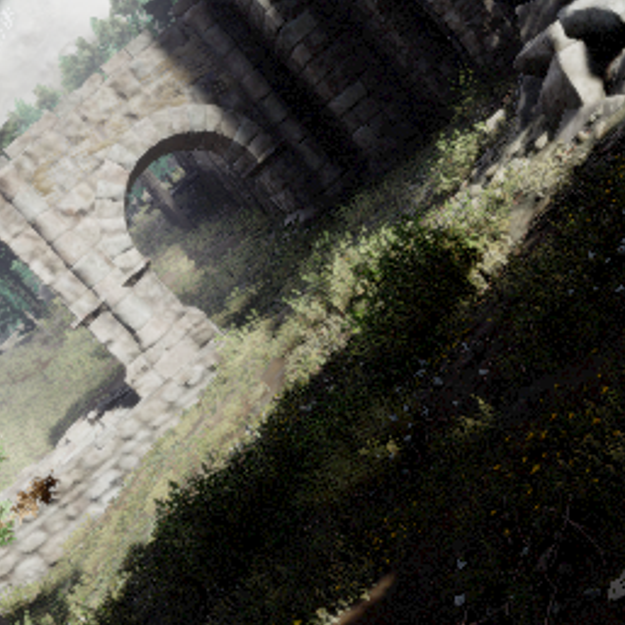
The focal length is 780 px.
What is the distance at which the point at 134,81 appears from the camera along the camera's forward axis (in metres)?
17.8

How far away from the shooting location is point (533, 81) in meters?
8.97

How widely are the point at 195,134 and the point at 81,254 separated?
12.7 feet

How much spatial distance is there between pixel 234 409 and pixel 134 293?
6.63m

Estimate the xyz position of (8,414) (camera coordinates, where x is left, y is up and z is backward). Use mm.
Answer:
(10563, -3635, -27184)

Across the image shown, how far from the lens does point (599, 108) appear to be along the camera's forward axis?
7007mm

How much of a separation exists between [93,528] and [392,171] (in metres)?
9.56

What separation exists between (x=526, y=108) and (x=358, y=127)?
767cm

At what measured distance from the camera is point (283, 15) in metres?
15.7

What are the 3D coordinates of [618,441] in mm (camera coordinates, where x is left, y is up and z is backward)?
(-1323, -562, -3300)

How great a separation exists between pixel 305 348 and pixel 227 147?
940 centimetres

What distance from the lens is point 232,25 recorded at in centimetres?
1816

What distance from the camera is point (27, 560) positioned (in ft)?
54.9

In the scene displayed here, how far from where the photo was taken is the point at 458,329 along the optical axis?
6269 mm

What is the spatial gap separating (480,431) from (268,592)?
2165 millimetres

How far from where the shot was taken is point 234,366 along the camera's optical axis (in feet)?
48.8

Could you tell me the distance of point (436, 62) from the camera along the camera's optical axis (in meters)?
14.2

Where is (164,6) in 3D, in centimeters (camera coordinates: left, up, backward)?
(1008, 2082, -5475)

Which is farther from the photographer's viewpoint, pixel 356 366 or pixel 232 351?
pixel 232 351
